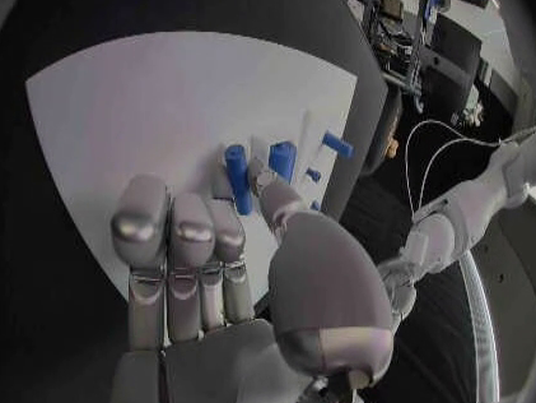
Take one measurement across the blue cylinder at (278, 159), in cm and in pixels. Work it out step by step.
True span ~ 2.5 cm
Edge pixels: (268, 158), (295, 162)
Apparent span = sqrt((295 - 268)**2 + (162 - 158)**2) = 27 px
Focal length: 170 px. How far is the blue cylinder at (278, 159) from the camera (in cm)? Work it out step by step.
Distance from the camera = focal length * true span / apparent span = 170 * 2.5 / 27 = 15.7 cm
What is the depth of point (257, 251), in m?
0.271
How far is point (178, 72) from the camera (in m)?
0.083
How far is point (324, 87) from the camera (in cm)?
18.5
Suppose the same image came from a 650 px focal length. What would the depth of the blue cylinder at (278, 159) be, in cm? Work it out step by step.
Distance from the camera = focal length * true span / apparent span = 650 * 2.5 / 27 = 60.2 cm
